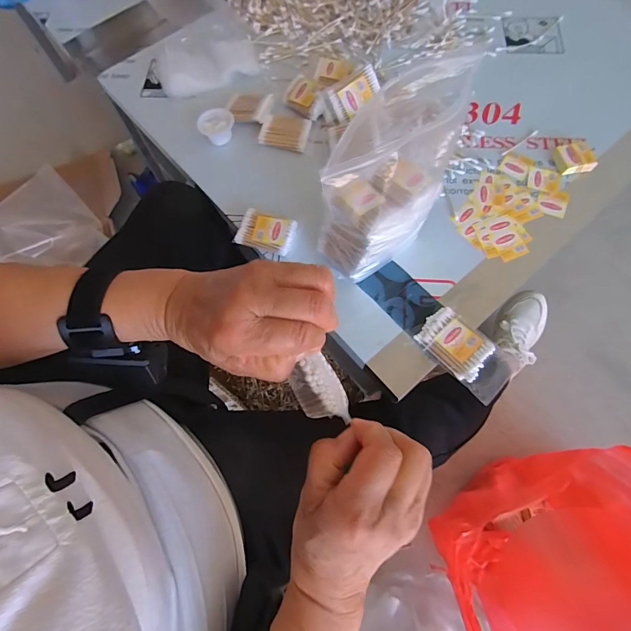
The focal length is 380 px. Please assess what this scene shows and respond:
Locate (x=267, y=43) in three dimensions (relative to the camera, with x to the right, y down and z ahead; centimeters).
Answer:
(-8.2, -46.2, 64.2)

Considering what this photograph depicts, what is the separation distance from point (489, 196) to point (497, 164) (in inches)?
2.24

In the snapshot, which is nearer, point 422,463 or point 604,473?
point 422,463

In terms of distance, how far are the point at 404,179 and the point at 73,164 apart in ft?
3.70

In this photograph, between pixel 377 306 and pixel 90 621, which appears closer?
pixel 90 621

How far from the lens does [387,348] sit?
1.519ft

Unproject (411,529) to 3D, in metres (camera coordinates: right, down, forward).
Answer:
(0.057, 0.127, 0.226)

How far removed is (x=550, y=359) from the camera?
899 mm

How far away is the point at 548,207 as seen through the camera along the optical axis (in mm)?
522

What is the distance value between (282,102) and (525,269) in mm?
441

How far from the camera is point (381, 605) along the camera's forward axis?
715mm

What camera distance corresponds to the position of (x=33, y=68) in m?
1.36

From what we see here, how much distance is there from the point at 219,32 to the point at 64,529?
0.77 meters

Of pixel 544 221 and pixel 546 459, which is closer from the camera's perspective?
pixel 544 221

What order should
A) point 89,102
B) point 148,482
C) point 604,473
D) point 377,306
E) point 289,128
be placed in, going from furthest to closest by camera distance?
point 89,102 → point 604,473 → point 289,128 → point 377,306 → point 148,482

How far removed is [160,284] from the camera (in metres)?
0.27

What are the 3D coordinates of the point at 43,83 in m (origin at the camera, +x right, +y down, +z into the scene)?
(-1.003, -0.854, 1.393)

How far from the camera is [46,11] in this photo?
0.72 metres

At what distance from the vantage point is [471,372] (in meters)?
0.43

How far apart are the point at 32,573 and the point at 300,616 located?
0.516ft

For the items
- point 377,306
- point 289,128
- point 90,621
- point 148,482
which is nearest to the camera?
point 90,621

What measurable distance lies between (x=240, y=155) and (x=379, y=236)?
30.7cm

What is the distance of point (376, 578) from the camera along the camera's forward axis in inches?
29.51
